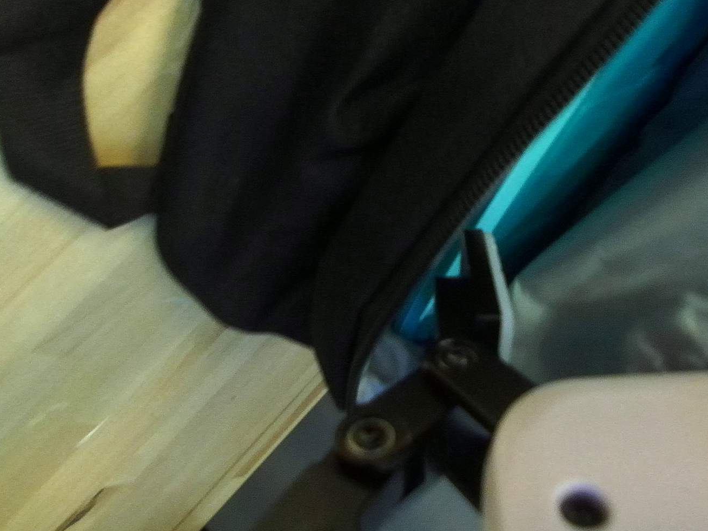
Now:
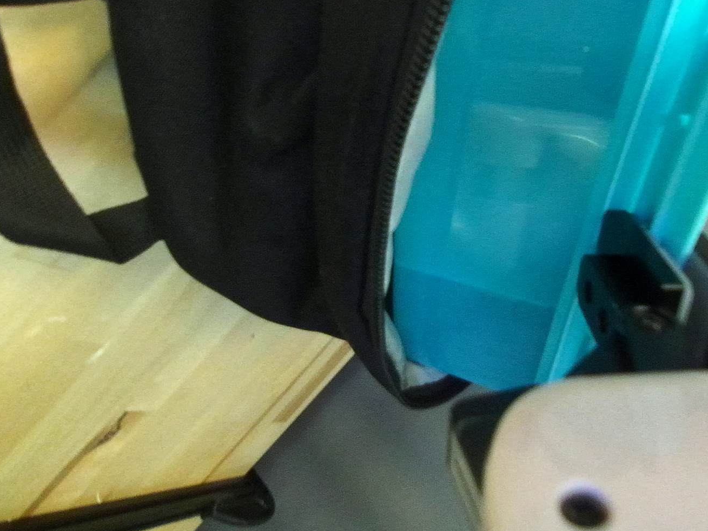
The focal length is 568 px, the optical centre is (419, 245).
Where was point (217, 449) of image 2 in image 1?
[178, 512]
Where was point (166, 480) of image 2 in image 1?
out of view
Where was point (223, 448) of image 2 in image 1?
[184, 509]
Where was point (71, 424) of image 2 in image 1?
[48, 508]
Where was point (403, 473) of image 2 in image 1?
hidden
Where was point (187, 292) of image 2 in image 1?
[183, 365]
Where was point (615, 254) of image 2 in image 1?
moved
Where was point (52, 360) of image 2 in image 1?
[45, 448]
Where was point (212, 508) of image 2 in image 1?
out of view
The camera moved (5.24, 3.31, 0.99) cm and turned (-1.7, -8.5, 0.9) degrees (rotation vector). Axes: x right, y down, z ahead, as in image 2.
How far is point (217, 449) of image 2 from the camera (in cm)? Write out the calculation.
Same point in image 1: (178, 512)
Lens distortion: small
Corrected for the turn = (178, 512) rotated by (1.7, 8.5, -0.9) degrees = (278, 482)
Parallax in x = 278 - 217 = 61 px
Pixels from centre = 278 - 419 = -141 px
Depth = (focal length · move right - pixels from centre · move ahead) / parallax = (568 · 5.24 - (-141) · 0.99) / 61 = (2976.32 - (-139.59)) / 61 = 3115.91 / 61 = 51.1 cm
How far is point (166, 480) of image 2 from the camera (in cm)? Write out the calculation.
Same point in image 1: out of view, so can't triangulate
Estimated depth ≈ 47.3 cm
